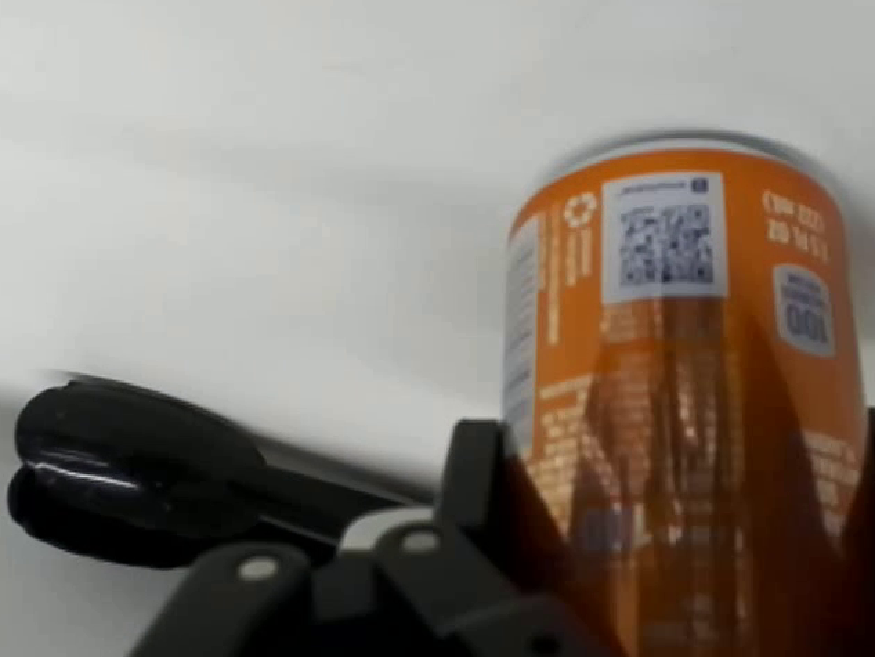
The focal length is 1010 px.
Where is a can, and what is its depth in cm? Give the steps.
Location: (682, 375)
Edge pixels: (506, 427), (864, 400)
Size in pixels = √((864 - 506)² + (427 - 400)²) = 359 px
Physical size ≈ 5.2 cm
Distance = focal length × physical size / size in pixels = 1010 × 5.2 / 359 = 14.6 cm
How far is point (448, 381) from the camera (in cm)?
25.5
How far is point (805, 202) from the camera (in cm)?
15.6
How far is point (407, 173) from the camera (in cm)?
18.2
